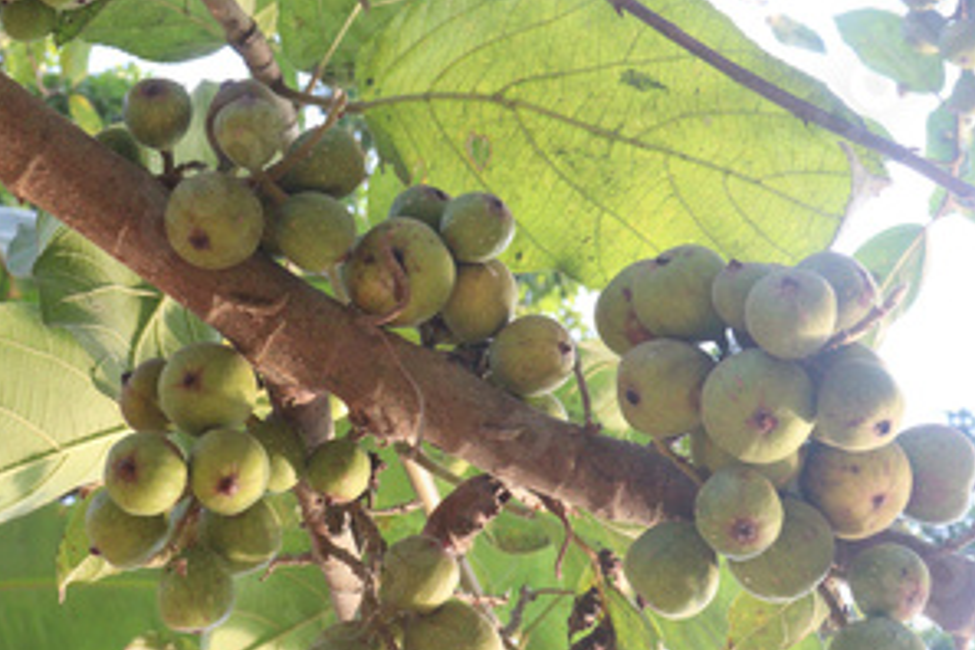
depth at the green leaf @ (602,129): 54 cm.
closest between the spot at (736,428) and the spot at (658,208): The spot at (736,428).
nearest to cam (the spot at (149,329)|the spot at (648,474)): The spot at (648,474).
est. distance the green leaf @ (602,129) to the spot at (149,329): 17 cm.
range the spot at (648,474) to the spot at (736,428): 4 cm.
